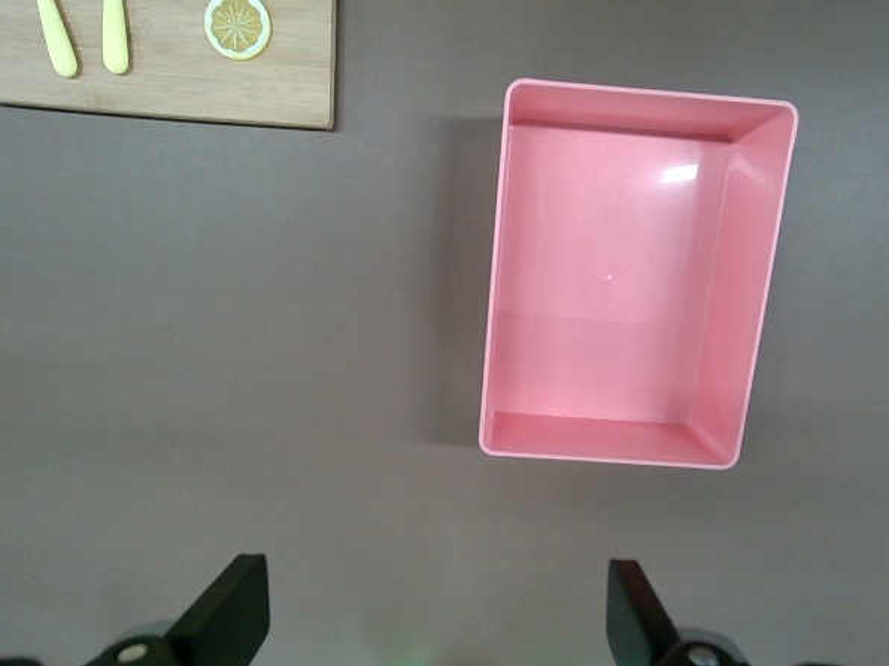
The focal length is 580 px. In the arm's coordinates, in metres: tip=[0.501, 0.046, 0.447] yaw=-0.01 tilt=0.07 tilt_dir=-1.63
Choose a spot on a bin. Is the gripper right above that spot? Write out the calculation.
Bin: pixel (754, 268)
Going straight down, the gripper lands at: (467, 338)
Error right in the picture ~ 0.252 m
Error up in the picture ~ 0.071 m
Picture right, in the arm's axes = (cos(yaw), sin(yaw)) = (cos(-0.01), sin(-0.01)) = (1.000, -0.010)
Picture up, in the arm's axes = (-sin(yaw), cos(yaw)) = (0.010, 1.000)
Move = error right * picture right + error up * picture up = 0.252 * (1.000, -0.010) + 0.071 * (0.010, 1.000) = (0.253, 0.068) m
Goal = tip + move = (0.501, 0.046) + (0.253, 0.068) = (0.754, 0.114) m
Length of the move = sqrt(0.253**2 + 0.068**2) = 0.262 m
Lined up (within 0.02 m)? 0.262 >= 0.02, so no
